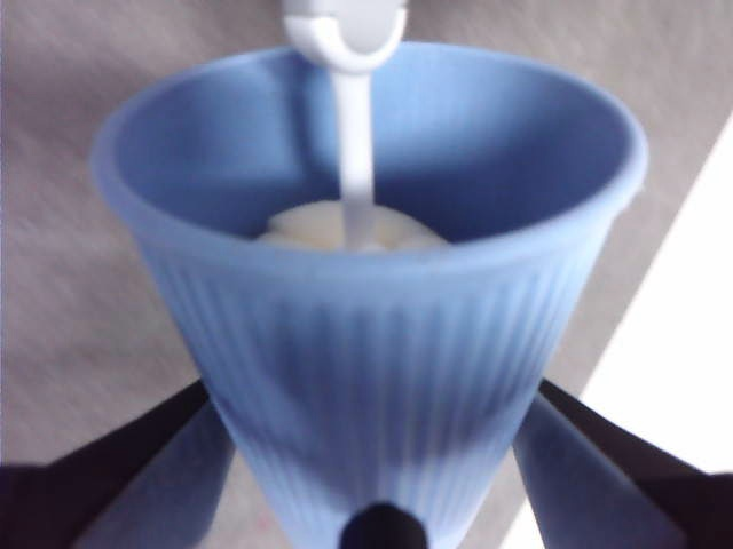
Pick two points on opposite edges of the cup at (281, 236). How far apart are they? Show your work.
Real size ≈ 7.2 cm
Edge pixels: (96, 145), (543, 366)
Size in pixels = √((543 - 96)² + (366 - 145)²) = 499 px
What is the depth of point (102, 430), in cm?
20.0
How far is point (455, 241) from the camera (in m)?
0.126
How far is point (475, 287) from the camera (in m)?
0.057
